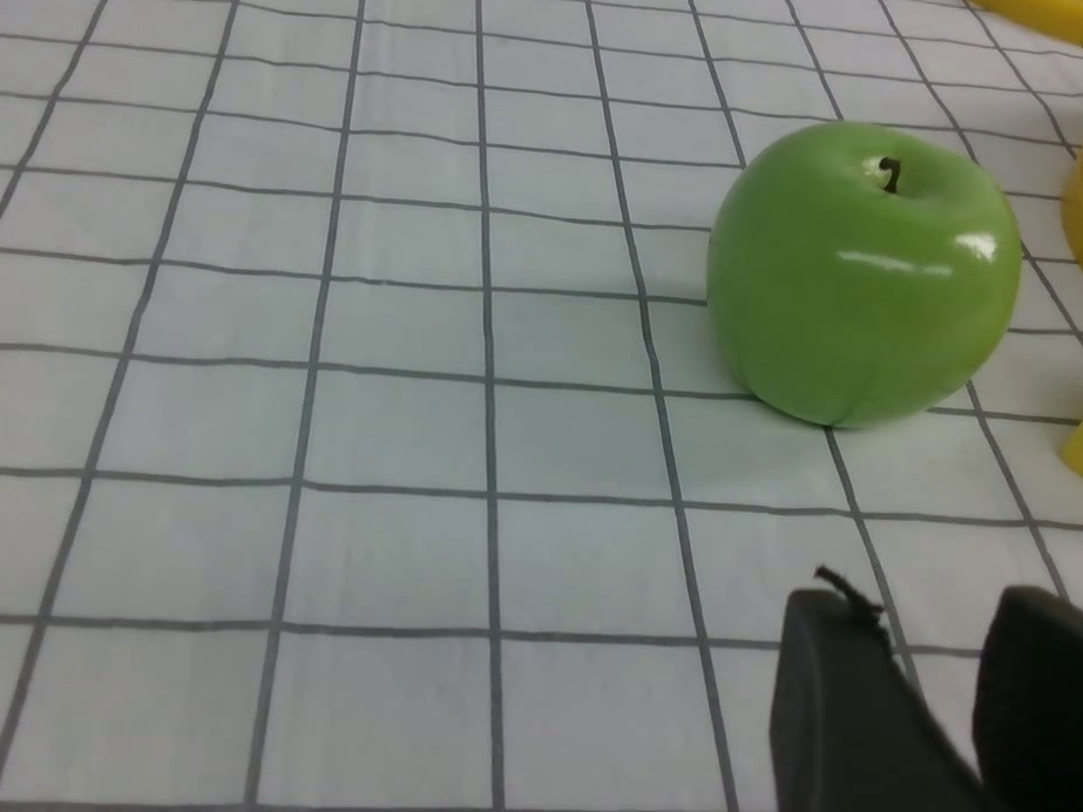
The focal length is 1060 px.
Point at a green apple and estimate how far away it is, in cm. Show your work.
Location: (862, 238)
Edge pixels: (716, 224), (1004, 334)
Span in the image = √((1004 - 716)² + (334 - 224)²) = 308 px
Physical span ≈ 7.6 cm
Depth = focal length × physical span / span in the image = 1060 × 7.6 / 308 = 26.2 cm
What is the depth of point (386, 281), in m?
0.31
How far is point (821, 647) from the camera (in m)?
0.10
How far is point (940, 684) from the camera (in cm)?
24.3
